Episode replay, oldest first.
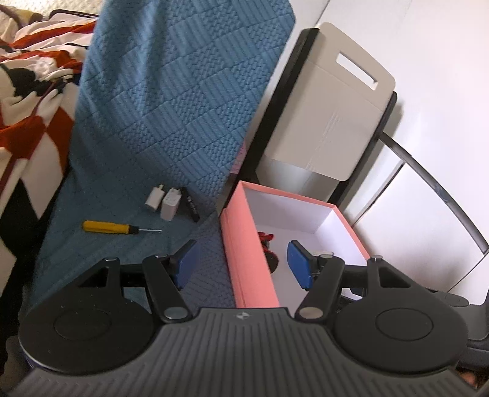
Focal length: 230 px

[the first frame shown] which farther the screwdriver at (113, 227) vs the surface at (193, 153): The surface at (193, 153).
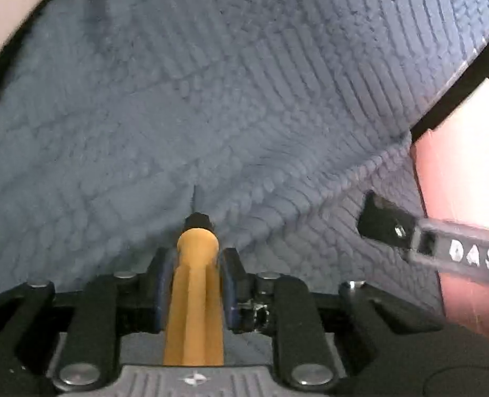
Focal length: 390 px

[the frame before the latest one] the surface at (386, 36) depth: 22.2in.
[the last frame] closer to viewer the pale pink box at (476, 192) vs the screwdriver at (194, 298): The screwdriver.
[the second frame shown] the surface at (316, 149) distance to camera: 12.2in.
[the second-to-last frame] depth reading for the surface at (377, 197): 22.5in.
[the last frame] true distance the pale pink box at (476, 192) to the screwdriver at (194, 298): 11.1in.
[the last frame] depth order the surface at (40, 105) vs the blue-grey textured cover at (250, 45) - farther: The blue-grey textured cover at (250, 45).
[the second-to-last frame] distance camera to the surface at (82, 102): 12.3in.
